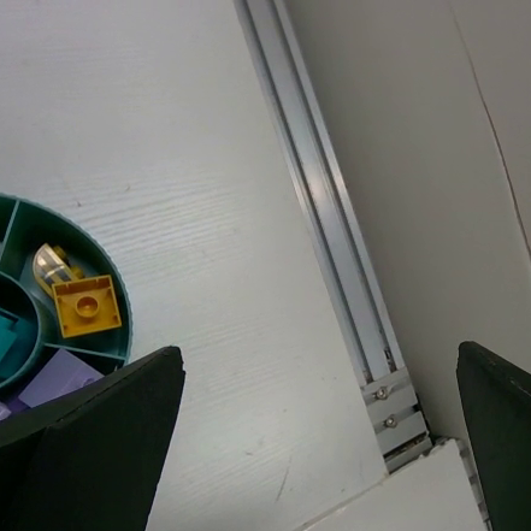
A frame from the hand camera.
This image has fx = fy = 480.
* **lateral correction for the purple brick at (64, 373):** Left
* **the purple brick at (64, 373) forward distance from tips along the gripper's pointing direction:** 45 mm
